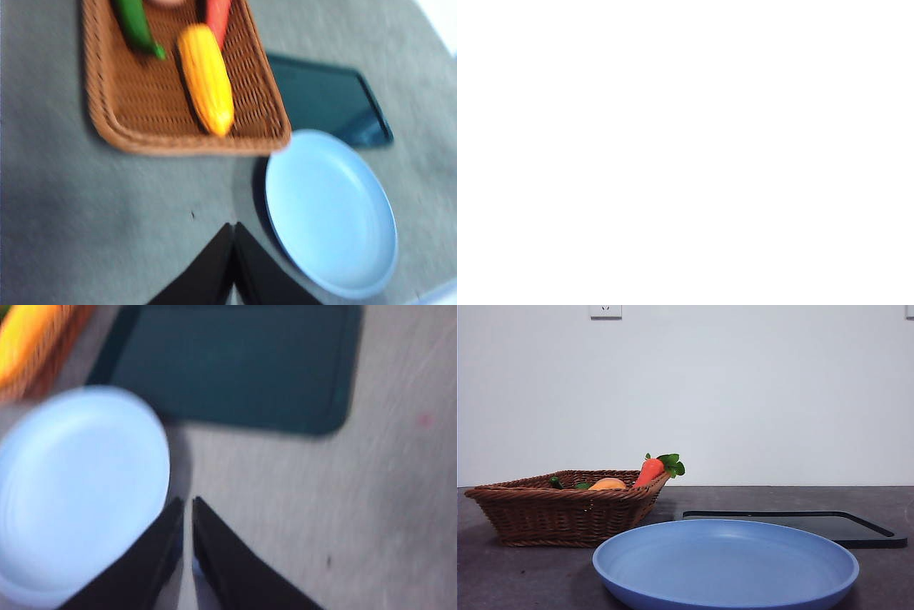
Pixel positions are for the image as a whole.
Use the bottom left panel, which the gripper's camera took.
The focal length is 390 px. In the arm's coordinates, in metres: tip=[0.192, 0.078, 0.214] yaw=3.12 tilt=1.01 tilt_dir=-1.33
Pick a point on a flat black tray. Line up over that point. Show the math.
Flat black tray: pixel (240, 359)
Spot straight below the gripper: (290, 602)
Offset right in the picture ~ -0.015 m
Offset up in the picture ~ 0.211 m
Picture right, in the arm's axes = (cos(yaw), sin(yaw)) = (cos(3.12), sin(3.12)) = (-1.000, 0.022)
Picture up, in the arm's axes = (-sin(yaw), cos(yaw)) = (-0.022, -1.000)
Move = offset right * picture right + offset up * picture up = -0.015 * (-1.000, 0.022) + 0.211 * (-0.022, -1.000) = (0.010, -0.211) m
New position = tip + move = (0.192, 0.078) + (0.010, -0.211) = (0.202, -0.133) m
Length of the move = sqrt(0.010**2 + (-0.211)**2) = 0.211 m
Lined up before moving (within 0.02 m)? 0.211 >= 0.02, so no
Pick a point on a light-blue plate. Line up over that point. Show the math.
Light-blue plate: pixel (70, 489)
Spot straight below the gripper: (290, 602)
Offset right in the picture ~ -0.191 m
Offset up in the picture ~ 0.105 m
Picture right, in the arm's axes = (cos(yaw), sin(yaw)) = (cos(3.12), sin(3.12)) = (-1.000, 0.022)
Picture up, in the arm's axes = (-sin(yaw), cos(yaw)) = (-0.022, -1.000)
Move = offset right * picture right + offset up * picture up = -0.191 * (-1.000, 0.022) + 0.105 * (-0.022, -1.000) = (0.189, -0.109) m
New position = tip + move = (0.192, 0.078) + (0.189, -0.109) = (0.381, -0.031) m
Length of the move = sqrt(0.189**2 + (-0.109)**2) = 0.218 m
Lined up before moving (within 0.02 m)? 0.218 >= 0.02, so no
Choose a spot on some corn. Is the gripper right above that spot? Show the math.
Corn: pixel (21, 335)
Spot straight below the gripper: (290, 602)
Offset right in the picture ~ -0.235 m
Offset up in the picture ~ 0.261 m
Picture right, in the arm's axes = (cos(yaw), sin(yaw)) = (cos(3.12), sin(3.12)) = (-1.000, 0.022)
Picture up, in the arm's axes = (-sin(yaw), cos(yaw)) = (-0.022, -1.000)
Move = offset right * picture right + offset up * picture up = -0.235 * (-1.000, 0.022) + 0.261 * (-0.022, -1.000) = (0.229, -0.266) m
New position = tip + move = (0.192, 0.078) + (0.229, -0.266) = (0.421, -0.188) m
Length of the move = sqrt(0.229**2 + (-0.266)**2) = 0.351 m
Lined up (within 0.02 m)? 0.351 >= 0.02, so no
